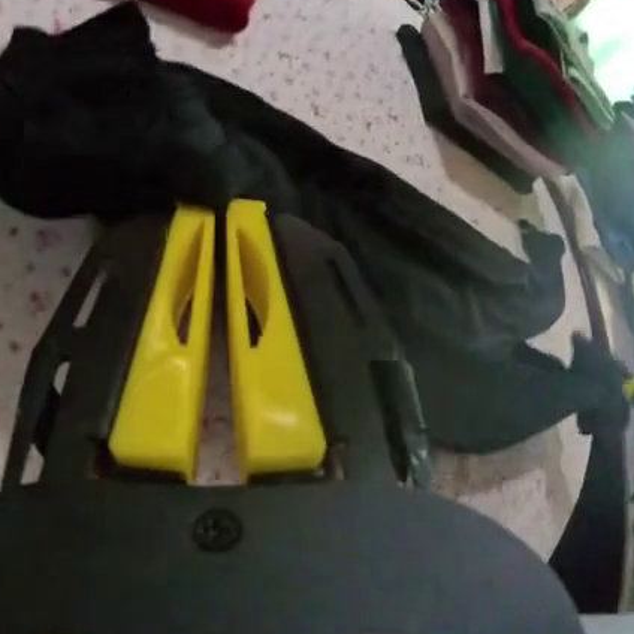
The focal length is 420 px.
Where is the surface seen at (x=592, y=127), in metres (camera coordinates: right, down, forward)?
(0.501, -0.285, 0.615)

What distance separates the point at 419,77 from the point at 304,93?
0.32m

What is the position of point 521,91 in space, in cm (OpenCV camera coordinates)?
(32.4, -30.9, 54.2)

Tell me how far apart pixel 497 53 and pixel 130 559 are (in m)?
0.68

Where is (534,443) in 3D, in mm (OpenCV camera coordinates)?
(293, 180, 538)

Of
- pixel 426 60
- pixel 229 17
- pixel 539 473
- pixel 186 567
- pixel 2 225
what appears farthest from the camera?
pixel 426 60

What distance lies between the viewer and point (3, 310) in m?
0.20

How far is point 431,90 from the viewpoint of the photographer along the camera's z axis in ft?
2.05

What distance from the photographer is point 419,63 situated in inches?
25.77

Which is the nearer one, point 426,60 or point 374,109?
point 374,109

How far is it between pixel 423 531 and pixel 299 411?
2.9 centimetres

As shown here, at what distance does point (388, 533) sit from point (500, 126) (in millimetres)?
711

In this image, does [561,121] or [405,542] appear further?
[561,121]

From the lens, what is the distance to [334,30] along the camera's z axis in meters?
0.55

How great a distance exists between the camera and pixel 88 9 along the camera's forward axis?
0.28 metres

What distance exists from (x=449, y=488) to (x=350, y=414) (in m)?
0.38

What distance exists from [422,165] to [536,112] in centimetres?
22.7

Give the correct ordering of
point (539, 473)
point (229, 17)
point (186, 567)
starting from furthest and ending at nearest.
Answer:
point (539, 473), point (229, 17), point (186, 567)

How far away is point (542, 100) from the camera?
55.2cm

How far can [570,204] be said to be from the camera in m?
0.92

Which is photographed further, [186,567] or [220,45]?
[220,45]

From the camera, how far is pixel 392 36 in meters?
0.68

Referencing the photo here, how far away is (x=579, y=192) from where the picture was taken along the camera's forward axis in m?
0.91
